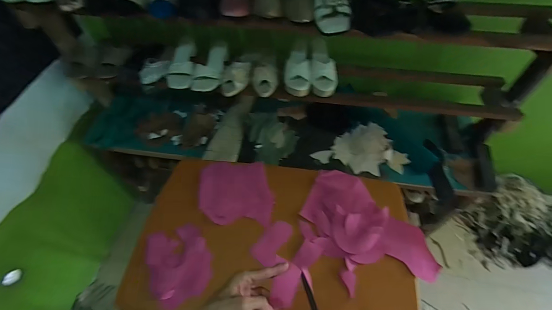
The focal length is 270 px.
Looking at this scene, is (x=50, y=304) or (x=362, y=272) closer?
(x=362, y=272)

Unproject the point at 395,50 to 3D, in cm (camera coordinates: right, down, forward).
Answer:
(50.0, -43.8, 114.5)

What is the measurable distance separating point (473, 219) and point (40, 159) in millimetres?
2032

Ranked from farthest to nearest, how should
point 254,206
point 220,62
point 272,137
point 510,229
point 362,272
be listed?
point 510,229
point 272,137
point 220,62
point 254,206
point 362,272

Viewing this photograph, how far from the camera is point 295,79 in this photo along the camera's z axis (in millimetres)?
864

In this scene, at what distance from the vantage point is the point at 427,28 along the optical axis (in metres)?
0.746

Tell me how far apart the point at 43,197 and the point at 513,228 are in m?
2.167

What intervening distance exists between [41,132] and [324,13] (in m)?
1.058

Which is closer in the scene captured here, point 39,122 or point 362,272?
point 362,272

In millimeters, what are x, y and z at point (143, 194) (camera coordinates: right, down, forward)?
(-736, 220, 1521)

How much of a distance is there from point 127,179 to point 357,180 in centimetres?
117.8

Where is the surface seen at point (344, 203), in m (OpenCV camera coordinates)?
(0.203, 0.146, 0.817)

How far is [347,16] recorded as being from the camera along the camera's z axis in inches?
27.35

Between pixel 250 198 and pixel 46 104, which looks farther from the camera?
pixel 46 104

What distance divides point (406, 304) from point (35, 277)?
132.1 cm

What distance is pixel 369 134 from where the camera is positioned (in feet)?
3.450

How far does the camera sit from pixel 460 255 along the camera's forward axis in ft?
4.686

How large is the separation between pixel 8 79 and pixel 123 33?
0.404 metres

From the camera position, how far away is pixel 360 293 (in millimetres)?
674

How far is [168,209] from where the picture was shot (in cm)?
84.1

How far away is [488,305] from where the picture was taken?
49.28 inches

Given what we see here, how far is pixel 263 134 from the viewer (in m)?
1.039

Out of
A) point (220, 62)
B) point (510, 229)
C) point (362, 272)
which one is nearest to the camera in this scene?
point (362, 272)
